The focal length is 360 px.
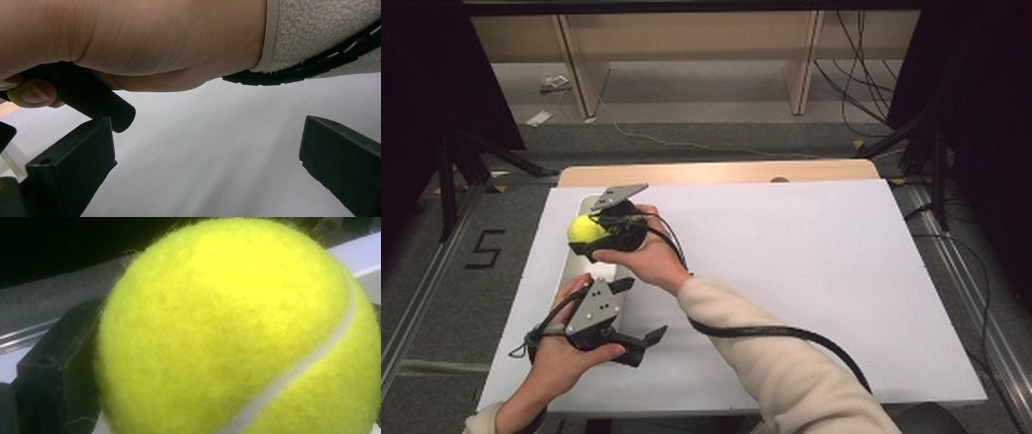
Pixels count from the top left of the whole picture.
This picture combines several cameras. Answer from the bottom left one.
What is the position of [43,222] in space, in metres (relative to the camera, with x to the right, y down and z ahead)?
(-0.426, -0.298, 1.019)

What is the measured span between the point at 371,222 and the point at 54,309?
1.243 m

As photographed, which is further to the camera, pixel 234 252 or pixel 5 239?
pixel 5 239

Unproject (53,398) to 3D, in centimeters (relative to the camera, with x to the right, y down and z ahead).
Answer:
(-2.6, 1.4, 6.9)

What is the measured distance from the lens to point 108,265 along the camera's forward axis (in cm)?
138.2

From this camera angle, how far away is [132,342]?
0.073m

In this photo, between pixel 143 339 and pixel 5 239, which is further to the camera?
pixel 5 239

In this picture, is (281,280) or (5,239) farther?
(5,239)

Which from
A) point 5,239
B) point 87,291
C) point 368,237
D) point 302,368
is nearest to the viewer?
point 302,368

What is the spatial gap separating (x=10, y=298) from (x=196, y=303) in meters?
1.400

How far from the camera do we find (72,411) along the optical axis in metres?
0.073

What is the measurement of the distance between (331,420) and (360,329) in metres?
0.019

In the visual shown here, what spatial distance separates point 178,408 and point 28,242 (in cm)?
112.7

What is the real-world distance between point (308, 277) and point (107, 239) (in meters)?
1.129

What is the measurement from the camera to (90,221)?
1063mm

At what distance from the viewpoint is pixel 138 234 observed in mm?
1151

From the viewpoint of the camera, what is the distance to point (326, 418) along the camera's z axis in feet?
0.225

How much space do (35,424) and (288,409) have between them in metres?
0.048

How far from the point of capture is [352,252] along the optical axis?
323mm

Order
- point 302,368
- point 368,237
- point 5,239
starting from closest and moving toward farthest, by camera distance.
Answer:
point 302,368, point 368,237, point 5,239

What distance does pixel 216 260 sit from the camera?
7.0 cm

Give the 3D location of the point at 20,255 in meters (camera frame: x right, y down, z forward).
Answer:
(-0.517, -0.213, 1.079)

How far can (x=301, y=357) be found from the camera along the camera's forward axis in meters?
0.066
